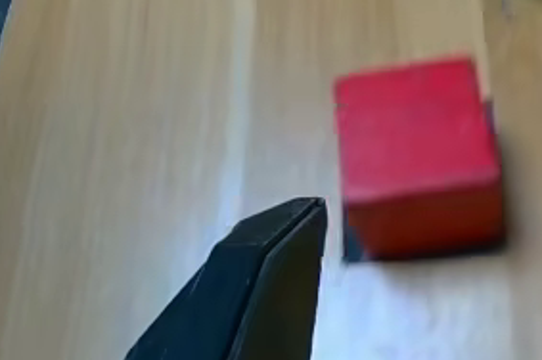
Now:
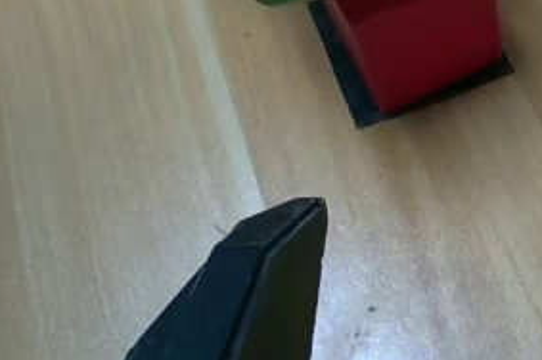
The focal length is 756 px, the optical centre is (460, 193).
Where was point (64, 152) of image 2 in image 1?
[80, 190]
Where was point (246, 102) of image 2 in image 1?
[252, 197]
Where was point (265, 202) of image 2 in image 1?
hidden
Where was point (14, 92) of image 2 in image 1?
[58, 113]
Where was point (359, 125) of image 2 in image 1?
[344, 258]
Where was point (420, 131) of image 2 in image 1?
[396, 285]
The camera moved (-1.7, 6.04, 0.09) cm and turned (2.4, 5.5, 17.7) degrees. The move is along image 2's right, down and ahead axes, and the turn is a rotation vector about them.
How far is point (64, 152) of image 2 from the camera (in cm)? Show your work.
In image 1: (80, 190)
Lens distortion: small
Corrected for the turn = (80, 190) rotated by (-2.4, -5.5, -17.7) degrees = (7, 356)
Disparity in y = 356 - 152 = 204 px
Pixels from centre = 356 - 193 = 163 px
Depth = (focal length * move down - pixels from centre * move ahead) / disparity = (756 * 6.04 - 163 * 0.09) / 204 = (4566.24 - 14.67) / 204 = 4551.57 / 204 = 22.3 cm
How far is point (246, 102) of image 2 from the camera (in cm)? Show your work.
In image 1: (252, 197)
Lens distortion: small
Corrected for the turn = (252, 197) rotated by (-2.4, -5.5, -17.7) degrees = (189, 305)
Disparity in y = 305 - 102 = 203 px
Pixels from centre = 305 - 193 = 112 px
Depth = (focal length * move down - pixels from centre * move ahead) / disparity = (756 * 6.04 - 112 * 0.09) / 203 = (4566.24 - 10.08) / 203 = 4556.16 / 203 = 22.4 cm
